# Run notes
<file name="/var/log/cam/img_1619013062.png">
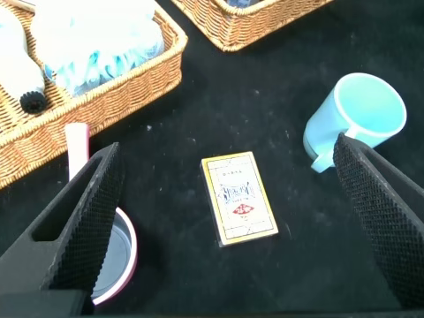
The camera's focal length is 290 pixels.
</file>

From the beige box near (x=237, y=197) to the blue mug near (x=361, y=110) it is seven inches.
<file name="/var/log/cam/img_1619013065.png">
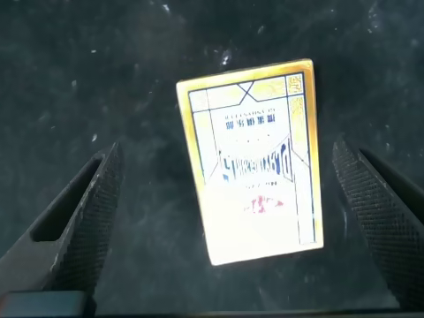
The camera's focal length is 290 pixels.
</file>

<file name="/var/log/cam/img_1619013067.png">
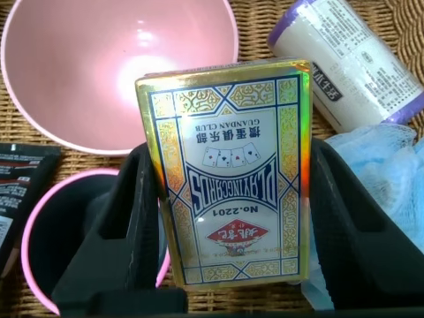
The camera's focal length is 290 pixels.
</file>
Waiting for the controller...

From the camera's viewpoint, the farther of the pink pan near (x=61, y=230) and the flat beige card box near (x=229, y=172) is the pink pan.
